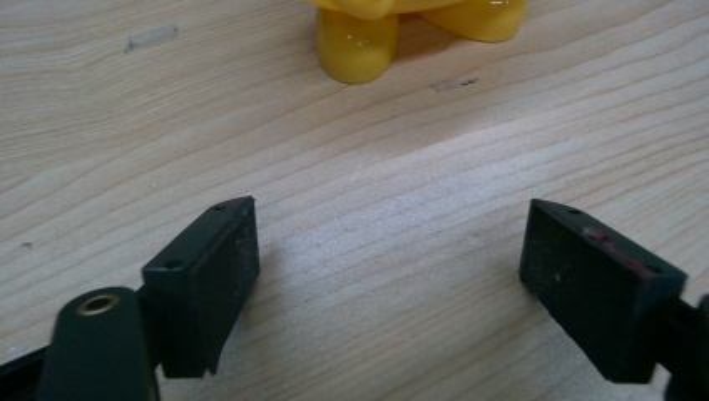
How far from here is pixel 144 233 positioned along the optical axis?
0.356ft

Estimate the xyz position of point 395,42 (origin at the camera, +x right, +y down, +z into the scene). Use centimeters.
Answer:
(1.6, -6.1, 13.8)

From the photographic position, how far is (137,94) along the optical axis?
13.6 centimetres

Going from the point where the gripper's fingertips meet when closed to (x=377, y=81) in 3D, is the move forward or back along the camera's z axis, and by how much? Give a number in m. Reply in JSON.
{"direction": "forward", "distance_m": 0.026}

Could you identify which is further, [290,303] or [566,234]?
[290,303]

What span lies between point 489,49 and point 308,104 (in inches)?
3.08

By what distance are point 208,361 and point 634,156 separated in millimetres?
142

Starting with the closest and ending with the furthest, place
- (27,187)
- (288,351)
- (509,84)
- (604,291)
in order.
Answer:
1. (604,291)
2. (288,351)
3. (27,187)
4. (509,84)

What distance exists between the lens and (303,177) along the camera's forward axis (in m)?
0.118

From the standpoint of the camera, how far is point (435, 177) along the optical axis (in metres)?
0.118

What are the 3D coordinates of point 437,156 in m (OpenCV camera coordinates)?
(0.028, -0.015, 0.122)

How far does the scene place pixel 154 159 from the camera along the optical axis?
121mm

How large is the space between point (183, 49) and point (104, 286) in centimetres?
9.8

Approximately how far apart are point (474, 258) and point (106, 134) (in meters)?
0.130

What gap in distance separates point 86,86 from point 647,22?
23.3 centimetres

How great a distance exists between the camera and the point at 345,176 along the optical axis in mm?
118

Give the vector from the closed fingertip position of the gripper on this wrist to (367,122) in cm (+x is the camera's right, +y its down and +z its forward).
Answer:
(-0.5, -3.5, 1.6)

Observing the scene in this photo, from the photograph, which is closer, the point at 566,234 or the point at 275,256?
the point at 566,234

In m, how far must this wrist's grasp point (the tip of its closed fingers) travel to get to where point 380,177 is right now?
0.016

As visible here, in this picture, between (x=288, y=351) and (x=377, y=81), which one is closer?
(x=288, y=351)

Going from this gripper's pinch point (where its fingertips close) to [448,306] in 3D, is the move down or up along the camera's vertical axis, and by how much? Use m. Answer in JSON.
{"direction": "down", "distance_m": 0.021}

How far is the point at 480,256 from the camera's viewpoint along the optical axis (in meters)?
0.105

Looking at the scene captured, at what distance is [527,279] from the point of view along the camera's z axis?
0.098 meters

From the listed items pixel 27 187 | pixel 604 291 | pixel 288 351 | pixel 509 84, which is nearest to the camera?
pixel 604 291

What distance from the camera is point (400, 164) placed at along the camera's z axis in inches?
4.75

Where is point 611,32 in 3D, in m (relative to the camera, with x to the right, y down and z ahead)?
(0.109, -0.072, 0.153)

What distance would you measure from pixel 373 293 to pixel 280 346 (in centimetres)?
2.8
